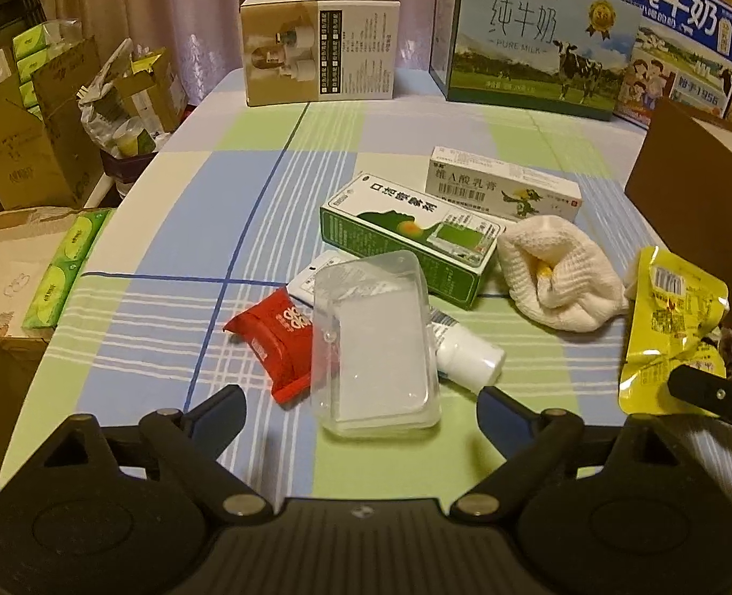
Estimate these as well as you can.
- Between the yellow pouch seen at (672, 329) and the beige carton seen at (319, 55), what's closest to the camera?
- The yellow pouch.
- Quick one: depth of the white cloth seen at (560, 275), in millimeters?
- 215 millimeters.
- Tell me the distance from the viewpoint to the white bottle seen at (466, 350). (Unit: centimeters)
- 19.7 centimeters.
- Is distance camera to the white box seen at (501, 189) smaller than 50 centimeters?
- Yes.
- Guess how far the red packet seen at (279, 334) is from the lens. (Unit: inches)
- 8.0 inches.
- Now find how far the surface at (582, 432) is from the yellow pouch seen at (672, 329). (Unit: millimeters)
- 175 millimeters.
